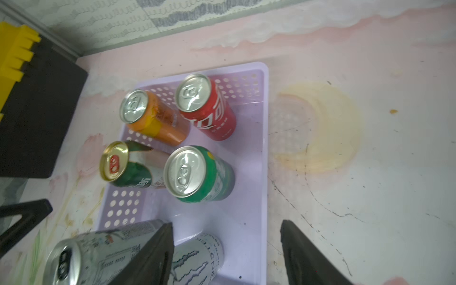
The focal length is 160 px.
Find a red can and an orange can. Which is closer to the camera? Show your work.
Red can: pixel (203, 106), depth ≈ 20.4 cm
Orange can: pixel (151, 118), depth ≈ 24.2 cm
Compare the depths: 20.4 < 24.2
Closer to the camera: red can
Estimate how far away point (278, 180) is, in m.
0.257
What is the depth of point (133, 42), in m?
0.524
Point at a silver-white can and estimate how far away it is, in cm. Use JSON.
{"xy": [197, 263], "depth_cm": 18.4}
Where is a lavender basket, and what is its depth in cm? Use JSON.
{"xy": [233, 218], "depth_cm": 26.1}
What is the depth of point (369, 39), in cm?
27.3
